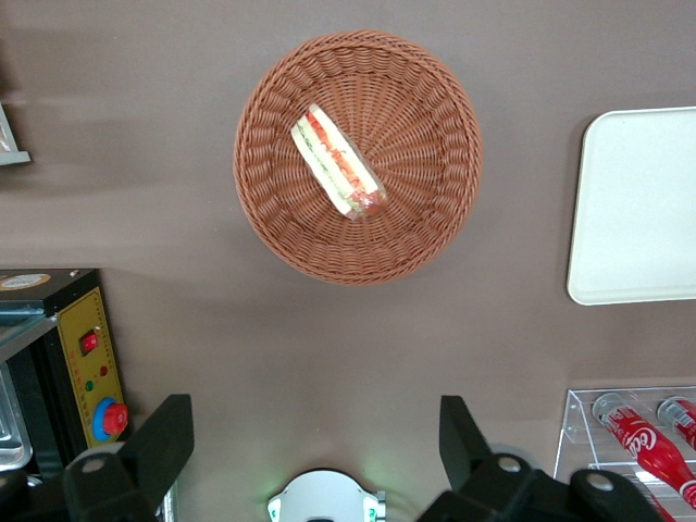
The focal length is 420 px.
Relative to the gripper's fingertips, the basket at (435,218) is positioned 12.3 centimeters right, 5.1 centimeters up and 39.2 centimeters forward.
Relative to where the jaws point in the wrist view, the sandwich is 11.3 centimeters up.
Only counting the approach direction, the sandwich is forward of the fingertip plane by 31.3 centimeters.
